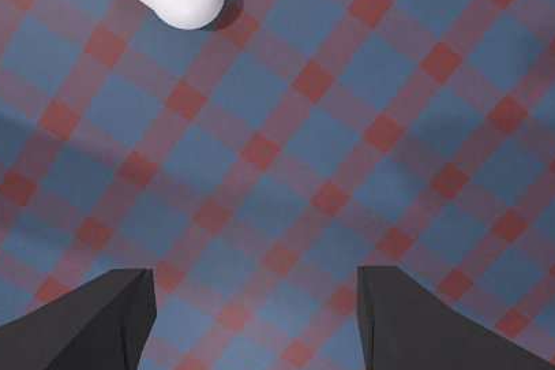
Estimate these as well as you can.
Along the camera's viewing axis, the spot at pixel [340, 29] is 35.4 cm out.
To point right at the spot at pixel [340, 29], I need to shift 3.5 cm to the right and 3.4 cm up.
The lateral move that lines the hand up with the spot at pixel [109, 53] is 10.8 cm to the left.
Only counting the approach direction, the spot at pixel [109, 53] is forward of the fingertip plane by 25.0 cm.
